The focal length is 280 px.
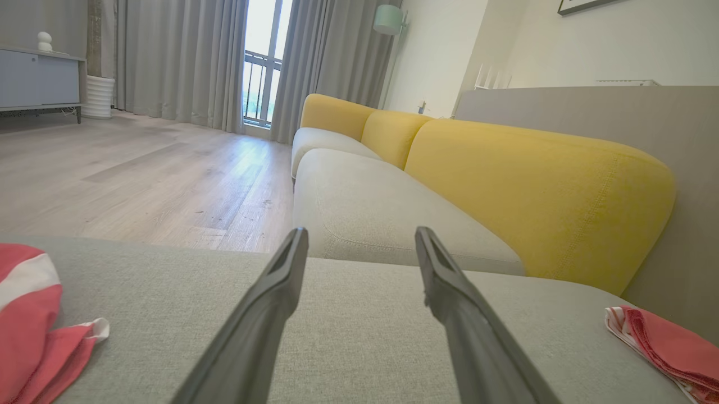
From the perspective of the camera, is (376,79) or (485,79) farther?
(376,79)

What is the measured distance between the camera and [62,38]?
2.029 m

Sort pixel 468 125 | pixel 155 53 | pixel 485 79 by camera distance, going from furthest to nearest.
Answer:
1. pixel 155 53
2. pixel 485 79
3. pixel 468 125

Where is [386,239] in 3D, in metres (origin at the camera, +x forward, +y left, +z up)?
(0.594, -0.058, -0.055)

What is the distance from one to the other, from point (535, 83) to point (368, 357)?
182.8 centimetres

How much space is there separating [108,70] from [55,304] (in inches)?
136.71

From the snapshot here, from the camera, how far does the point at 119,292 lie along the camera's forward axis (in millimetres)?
241

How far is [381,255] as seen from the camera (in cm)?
57.3

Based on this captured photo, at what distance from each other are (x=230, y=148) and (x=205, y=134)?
0.539m

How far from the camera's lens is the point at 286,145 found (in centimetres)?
329.9

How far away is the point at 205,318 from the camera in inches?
9.23

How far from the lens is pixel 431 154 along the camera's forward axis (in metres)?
1.380

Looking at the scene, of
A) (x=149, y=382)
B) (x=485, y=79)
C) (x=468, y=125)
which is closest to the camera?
(x=149, y=382)

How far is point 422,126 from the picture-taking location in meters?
1.584

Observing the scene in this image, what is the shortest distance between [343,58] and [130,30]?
2.222m

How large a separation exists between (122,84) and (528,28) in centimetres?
372.8

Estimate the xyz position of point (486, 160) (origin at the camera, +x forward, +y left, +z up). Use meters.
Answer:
(0.987, -0.456, 0.195)

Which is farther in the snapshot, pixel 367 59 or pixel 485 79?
pixel 367 59

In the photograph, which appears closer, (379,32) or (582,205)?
(582,205)

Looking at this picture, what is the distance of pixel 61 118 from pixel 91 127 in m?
0.339

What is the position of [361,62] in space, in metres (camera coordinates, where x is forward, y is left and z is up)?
(3.287, -0.022, 1.837)

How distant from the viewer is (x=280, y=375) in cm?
19.9

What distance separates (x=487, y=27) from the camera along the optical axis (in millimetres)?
1656
